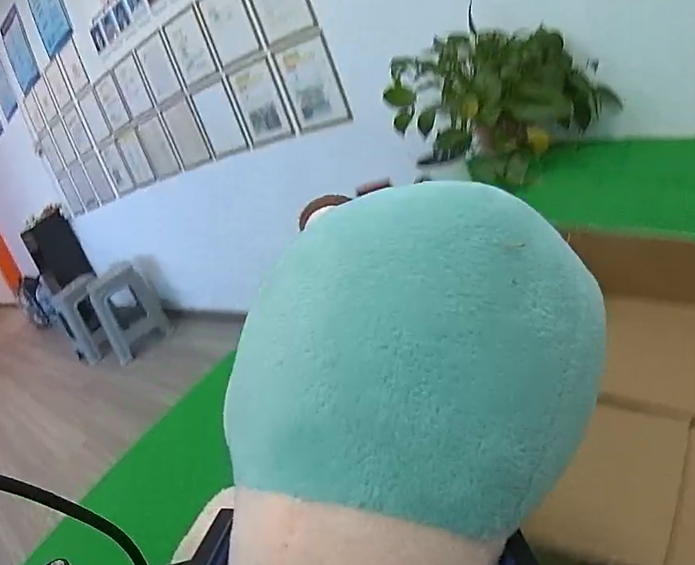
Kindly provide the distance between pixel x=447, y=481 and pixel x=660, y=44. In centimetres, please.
Just about 119.4 centimeters.

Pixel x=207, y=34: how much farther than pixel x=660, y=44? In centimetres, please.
I'd say 74.4 centimeters.

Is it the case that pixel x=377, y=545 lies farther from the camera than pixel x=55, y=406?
No

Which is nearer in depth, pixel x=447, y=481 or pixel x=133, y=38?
Pixel x=447, y=481 is closer.

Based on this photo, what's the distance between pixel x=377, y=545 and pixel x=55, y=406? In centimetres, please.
About 268.9 centimeters apart.

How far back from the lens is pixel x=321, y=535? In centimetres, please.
Roughly 7.9 centimeters from the viewpoint.

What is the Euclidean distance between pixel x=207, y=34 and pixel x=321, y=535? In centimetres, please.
188.0 centimeters or so.

